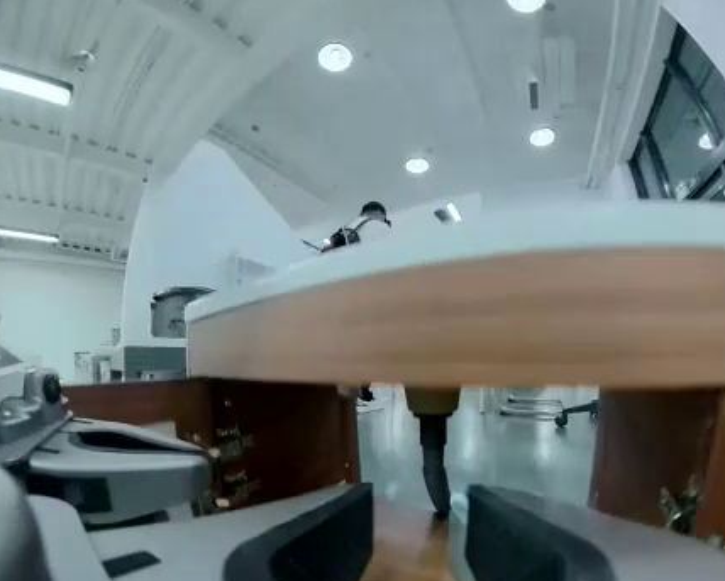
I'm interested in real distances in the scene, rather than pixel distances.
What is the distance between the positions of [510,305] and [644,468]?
28.2 centimetres

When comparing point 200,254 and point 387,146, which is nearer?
point 200,254

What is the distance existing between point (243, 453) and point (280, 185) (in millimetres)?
8284

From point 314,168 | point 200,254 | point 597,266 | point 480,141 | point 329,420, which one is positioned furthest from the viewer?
point 314,168

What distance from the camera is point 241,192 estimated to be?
396.7 cm

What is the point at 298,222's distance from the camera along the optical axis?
28.864 ft

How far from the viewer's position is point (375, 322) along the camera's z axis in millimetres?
164

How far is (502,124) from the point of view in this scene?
4687mm

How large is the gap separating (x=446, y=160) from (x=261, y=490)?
7023 mm

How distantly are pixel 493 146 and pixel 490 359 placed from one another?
266.95 inches

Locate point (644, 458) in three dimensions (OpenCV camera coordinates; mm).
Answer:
(302, 167, 130)

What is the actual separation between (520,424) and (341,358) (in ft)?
4.547

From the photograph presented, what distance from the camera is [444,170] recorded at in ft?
20.606

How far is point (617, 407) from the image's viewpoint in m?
0.221

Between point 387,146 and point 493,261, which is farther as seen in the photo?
point 387,146

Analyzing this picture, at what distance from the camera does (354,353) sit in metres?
0.169

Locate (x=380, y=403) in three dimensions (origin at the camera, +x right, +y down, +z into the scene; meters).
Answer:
(0.125, 0.947, 2.017)

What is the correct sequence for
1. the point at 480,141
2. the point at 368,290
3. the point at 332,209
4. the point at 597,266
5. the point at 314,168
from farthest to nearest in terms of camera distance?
the point at 332,209, the point at 314,168, the point at 480,141, the point at 368,290, the point at 597,266

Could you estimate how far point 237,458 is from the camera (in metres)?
0.334

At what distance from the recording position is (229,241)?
360.4cm

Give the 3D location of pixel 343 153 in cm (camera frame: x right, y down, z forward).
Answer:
(-56.6, -338.1, 637.7)

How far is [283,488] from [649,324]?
21.52 inches

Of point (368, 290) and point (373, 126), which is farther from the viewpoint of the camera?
point (373, 126)
